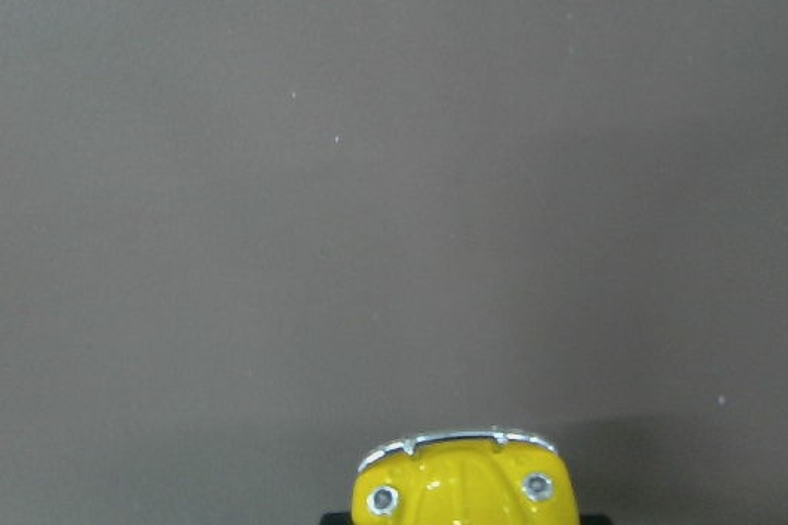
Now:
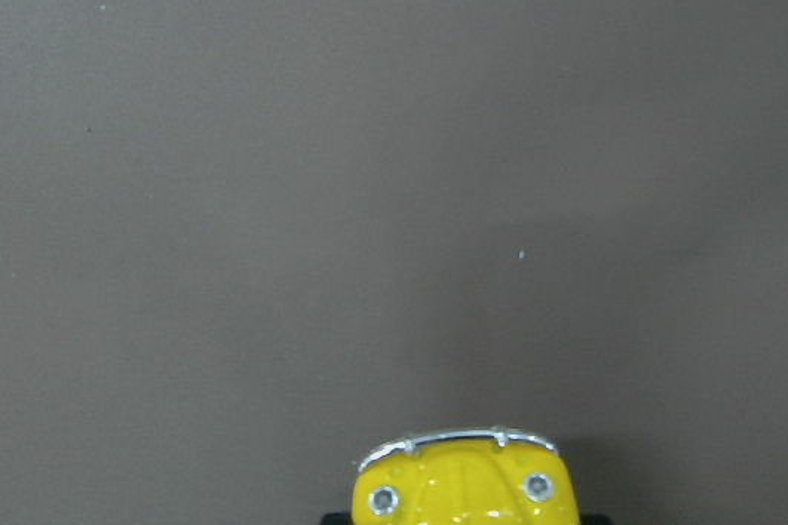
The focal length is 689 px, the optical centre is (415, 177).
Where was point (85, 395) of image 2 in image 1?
[299, 447]
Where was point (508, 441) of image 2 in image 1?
moved
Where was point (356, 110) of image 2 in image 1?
[560, 232]
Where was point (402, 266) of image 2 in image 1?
[586, 374]
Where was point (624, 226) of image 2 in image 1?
out of view
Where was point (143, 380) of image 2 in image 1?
[348, 441]
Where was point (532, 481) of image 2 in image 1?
moved
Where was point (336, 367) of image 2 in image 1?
hidden
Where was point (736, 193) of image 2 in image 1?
out of view
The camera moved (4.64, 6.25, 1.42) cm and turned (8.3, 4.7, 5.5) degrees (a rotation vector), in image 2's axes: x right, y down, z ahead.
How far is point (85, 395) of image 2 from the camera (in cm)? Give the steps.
Match in image 1: (299, 447)
Lens distortion: small
With the camera's turn undone = (299, 447) rotated by (-8.3, -4.7, -5.5) degrees = (263, 590)
Disparity in y = 590 - 395 = 195 px
Pixels from centre = 590 - 177 = 413 px
Depth = (focal length * move down - pixels from centre * move ahead) / disparity = (689 * 6.25 - 413 * 1.42) / 195 = (4306.25 - 586.46) / 195 = 3719.79 / 195 = 19.1 cm
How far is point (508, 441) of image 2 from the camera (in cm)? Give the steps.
Match in image 1: it moved, so can't triangulate
Depth: about 14.5 cm
